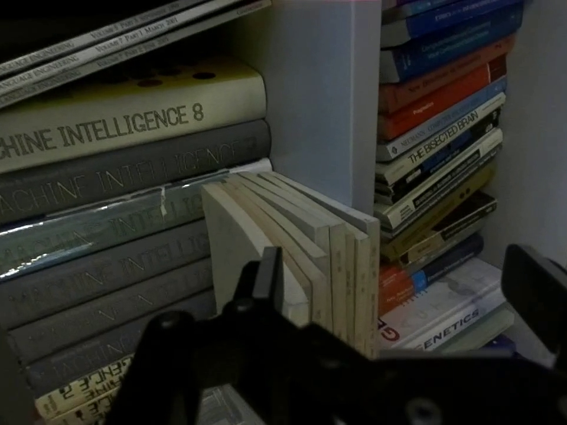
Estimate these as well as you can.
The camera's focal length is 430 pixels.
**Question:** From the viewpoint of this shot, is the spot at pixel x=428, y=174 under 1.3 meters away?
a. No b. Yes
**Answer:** b

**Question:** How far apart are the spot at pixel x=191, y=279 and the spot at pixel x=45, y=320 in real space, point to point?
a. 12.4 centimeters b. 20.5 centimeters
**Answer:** a

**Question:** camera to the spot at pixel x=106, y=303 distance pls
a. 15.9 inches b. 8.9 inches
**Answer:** a

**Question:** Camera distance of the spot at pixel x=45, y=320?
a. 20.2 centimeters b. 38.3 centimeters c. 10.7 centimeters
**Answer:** b

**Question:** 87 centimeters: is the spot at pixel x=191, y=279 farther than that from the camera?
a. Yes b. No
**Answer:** b

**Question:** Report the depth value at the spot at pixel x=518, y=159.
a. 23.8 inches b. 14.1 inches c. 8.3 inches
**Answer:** a

